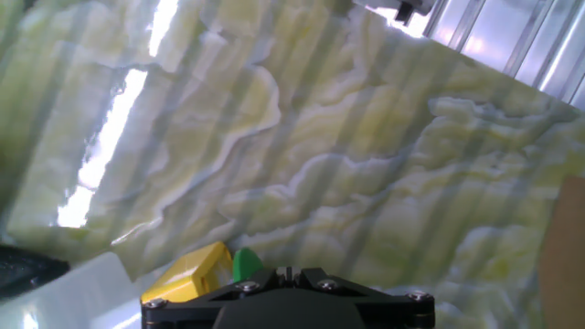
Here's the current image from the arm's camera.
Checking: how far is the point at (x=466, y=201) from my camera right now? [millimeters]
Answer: 281 millimeters
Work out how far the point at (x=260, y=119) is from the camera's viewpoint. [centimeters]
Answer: 28.5 centimeters
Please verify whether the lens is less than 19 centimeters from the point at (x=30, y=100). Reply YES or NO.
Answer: NO
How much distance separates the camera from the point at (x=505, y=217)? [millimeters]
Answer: 280 millimeters
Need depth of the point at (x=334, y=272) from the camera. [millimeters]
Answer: 291 millimeters
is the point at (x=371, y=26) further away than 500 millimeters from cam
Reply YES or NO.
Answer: NO
